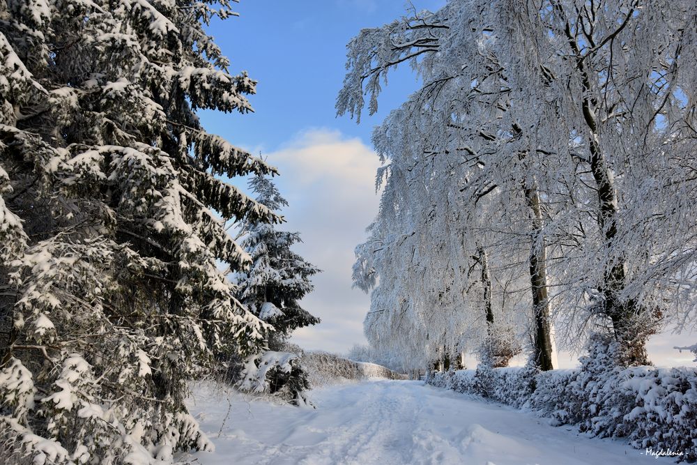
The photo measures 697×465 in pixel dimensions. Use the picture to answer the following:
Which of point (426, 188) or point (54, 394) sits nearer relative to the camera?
point (54, 394)

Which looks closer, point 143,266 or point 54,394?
point 54,394

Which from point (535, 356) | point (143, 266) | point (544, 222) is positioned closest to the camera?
point (143, 266)

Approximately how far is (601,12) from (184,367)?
6797mm

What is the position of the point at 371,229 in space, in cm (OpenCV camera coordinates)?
(150, -23, 2628)

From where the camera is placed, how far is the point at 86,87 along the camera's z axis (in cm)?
552

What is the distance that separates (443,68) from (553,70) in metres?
1.64

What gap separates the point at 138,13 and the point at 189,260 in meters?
3.82

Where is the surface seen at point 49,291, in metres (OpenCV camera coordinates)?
(-2.98, 0.58, 3.97)

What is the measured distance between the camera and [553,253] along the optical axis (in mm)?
9391

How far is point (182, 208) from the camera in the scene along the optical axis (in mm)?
5711

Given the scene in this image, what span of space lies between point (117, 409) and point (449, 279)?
696cm

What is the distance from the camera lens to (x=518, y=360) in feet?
49.2

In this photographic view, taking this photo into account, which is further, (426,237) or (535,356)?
(535,356)

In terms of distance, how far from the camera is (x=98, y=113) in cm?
534

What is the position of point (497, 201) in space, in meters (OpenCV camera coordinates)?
(2.94, -0.61, 7.88)

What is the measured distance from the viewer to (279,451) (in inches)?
245

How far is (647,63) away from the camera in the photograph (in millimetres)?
4086

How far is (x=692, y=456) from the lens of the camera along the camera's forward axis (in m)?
5.02

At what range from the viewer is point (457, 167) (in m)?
7.41

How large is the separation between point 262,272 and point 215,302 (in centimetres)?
661

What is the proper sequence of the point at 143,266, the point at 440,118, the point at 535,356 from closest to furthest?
the point at 143,266, the point at 440,118, the point at 535,356

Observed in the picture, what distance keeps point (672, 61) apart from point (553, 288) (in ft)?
19.9
